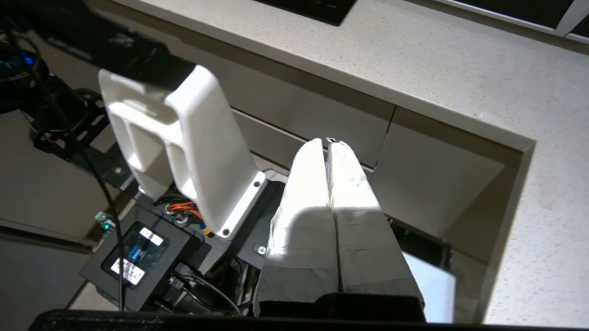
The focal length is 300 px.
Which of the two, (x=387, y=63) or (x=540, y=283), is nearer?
(x=540, y=283)

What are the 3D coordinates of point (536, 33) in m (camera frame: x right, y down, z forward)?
(0.437, -0.239, 0.535)

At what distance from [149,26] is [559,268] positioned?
97.5 cm

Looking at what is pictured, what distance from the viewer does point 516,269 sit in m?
0.395

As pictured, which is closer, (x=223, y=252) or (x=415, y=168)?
(x=223, y=252)

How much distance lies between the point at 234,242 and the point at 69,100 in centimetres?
40.8

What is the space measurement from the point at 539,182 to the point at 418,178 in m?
0.321

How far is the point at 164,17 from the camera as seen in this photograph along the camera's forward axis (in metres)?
0.719

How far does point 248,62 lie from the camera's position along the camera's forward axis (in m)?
0.701

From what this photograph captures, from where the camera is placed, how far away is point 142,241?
0.478 metres

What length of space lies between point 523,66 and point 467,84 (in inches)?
4.09

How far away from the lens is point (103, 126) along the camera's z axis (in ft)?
1.938

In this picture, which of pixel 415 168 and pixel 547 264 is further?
pixel 415 168

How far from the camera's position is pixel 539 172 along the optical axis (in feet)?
1.458

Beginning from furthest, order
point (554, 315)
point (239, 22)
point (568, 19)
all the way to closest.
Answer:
1. point (239, 22)
2. point (568, 19)
3. point (554, 315)

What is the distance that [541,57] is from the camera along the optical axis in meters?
0.515

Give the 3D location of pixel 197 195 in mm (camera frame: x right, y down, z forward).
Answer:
(-131, 40, 406)

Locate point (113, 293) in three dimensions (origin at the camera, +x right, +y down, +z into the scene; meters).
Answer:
(-0.276, 0.196, 0.454)

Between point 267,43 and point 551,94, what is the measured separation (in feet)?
1.668

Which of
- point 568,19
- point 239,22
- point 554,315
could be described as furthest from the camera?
point 239,22

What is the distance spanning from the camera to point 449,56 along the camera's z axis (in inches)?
21.19

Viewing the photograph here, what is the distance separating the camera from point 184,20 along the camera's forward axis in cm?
69.3

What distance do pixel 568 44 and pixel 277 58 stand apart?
0.526 metres
